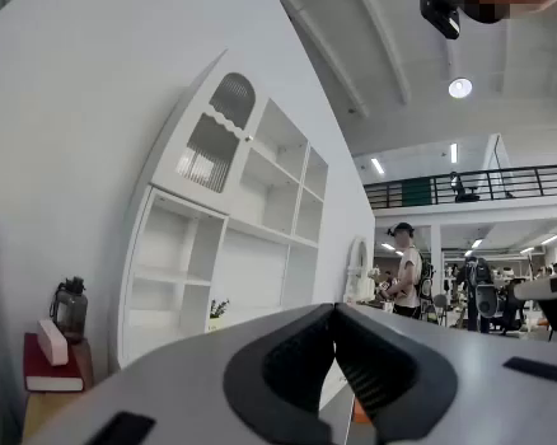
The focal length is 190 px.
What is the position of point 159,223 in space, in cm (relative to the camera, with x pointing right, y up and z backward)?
(-53.2, -0.6, -83.5)

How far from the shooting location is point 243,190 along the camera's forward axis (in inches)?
43.82

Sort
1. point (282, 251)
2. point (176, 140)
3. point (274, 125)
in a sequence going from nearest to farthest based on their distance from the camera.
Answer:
point (176, 140)
point (274, 125)
point (282, 251)

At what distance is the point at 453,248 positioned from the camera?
3.699 m

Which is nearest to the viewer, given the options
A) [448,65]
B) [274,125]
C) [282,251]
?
[274,125]

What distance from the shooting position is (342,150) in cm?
224.7

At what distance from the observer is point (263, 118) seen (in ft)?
3.548

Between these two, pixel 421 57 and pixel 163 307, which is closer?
pixel 163 307

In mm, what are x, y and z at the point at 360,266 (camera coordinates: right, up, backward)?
(1094, -617, -2412)

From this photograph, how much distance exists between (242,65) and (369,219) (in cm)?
274.3

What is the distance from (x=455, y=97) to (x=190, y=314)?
615.1 cm

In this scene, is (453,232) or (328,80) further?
(328,80)

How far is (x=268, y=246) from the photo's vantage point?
4.226 ft

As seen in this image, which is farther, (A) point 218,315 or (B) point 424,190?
(B) point 424,190

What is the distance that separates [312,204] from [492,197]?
4843mm

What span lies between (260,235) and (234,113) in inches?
25.70

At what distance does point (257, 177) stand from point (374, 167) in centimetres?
504.6

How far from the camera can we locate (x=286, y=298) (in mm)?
1295

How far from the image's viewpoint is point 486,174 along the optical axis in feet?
9.723

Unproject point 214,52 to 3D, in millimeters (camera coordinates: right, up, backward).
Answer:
(-440, 983, -922)

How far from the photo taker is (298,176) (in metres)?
1.137

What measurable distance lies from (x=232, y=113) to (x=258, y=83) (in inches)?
10.50

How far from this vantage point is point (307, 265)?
125.9 cm
